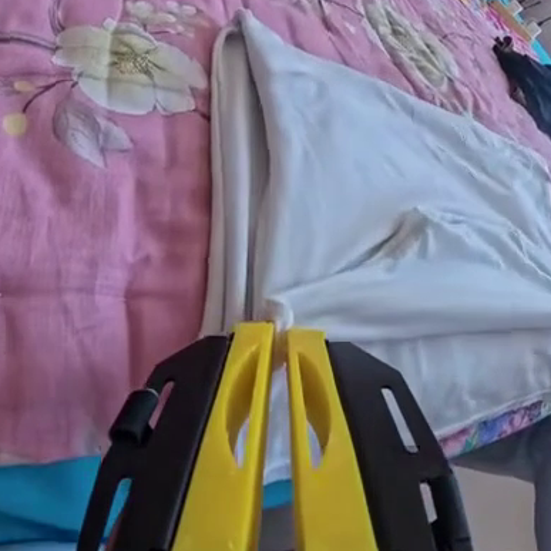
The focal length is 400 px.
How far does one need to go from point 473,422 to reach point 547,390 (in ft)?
0.579

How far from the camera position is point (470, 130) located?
434mm

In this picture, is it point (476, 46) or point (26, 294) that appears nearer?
point (26, 294)

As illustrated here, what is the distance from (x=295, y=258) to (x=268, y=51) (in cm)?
17.1

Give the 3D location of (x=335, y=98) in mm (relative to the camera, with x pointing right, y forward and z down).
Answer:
(50, 324, -151)

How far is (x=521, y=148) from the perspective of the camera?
49.3 cm

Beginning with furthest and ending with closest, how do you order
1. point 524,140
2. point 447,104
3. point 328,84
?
point 524,140
point 447,104
point 328,84

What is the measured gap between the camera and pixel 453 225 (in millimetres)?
331

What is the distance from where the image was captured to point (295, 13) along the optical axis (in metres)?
0.406

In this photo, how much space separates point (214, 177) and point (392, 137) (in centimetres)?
19.1

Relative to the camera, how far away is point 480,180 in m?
0.404

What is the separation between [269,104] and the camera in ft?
0.872

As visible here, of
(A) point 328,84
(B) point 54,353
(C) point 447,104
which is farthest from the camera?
(C) point 447,104

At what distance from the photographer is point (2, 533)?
6.51 inches

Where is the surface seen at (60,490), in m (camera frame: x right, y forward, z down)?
(-0.112, 0.169, 0.106)

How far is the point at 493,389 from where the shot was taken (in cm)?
33.8

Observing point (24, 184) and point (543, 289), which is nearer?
point (24, 184)

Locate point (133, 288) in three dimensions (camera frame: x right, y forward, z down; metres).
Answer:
(-0.074, 0.200, 0.006)

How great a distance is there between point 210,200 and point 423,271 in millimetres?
169

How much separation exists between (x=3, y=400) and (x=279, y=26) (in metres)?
0.405

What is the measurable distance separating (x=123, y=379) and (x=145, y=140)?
0.467 ft

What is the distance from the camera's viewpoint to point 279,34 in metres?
0.368

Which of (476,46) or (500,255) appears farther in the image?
(476,46)
